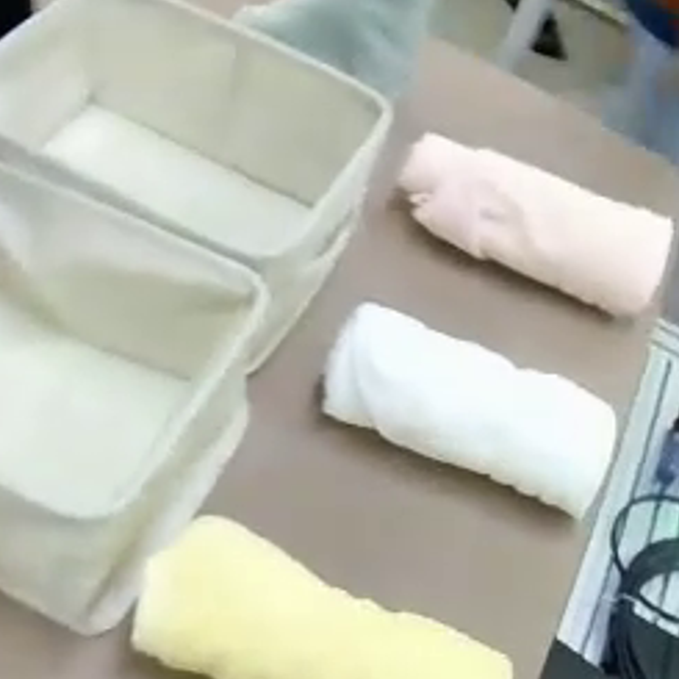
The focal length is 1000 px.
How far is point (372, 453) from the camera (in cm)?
73.1
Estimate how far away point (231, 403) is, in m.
0.677
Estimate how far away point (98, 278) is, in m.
0.660
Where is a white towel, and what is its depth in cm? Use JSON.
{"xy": [447, 400], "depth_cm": 68.4}
